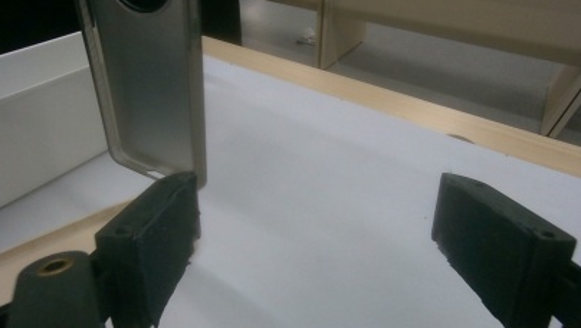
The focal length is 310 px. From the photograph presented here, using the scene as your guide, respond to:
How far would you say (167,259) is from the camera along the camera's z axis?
7.5cm

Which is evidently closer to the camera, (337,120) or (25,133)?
(25,133)

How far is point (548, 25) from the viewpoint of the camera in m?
1.24

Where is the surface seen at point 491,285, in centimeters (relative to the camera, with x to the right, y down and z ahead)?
(4.8, 2.9, 7.5)

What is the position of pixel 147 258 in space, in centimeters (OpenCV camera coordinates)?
(-3.0, 2.0, 6.5)

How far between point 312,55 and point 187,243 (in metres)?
2.18

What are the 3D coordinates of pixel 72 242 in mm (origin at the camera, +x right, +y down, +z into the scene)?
(-181, 65, 255)

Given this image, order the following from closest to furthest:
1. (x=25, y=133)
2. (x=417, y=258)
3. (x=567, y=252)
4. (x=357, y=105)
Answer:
1. (x=567, y=252)
2. (x=417, y=258)
3. (x=25, y=133)
4. (x=357, y=105)

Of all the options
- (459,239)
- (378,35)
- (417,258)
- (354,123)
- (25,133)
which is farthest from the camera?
(378,35)

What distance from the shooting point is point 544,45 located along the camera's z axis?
1.28 meters

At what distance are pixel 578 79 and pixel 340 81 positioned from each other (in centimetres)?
134.9

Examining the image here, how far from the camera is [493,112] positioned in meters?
1.61

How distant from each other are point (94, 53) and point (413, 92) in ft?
5.94

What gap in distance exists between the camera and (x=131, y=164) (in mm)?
220

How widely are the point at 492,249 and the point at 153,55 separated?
0.17 m

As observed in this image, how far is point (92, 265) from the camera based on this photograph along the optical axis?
6.2 centimetres

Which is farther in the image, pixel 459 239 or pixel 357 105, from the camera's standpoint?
pixel 357 105

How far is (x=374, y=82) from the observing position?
1.85m

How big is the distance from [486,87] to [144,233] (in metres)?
2.14

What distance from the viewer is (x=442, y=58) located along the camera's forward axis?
2086 millimetres

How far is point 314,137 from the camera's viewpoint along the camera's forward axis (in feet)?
1.18

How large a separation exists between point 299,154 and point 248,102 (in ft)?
0.40

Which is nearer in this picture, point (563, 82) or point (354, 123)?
point (354, 123)
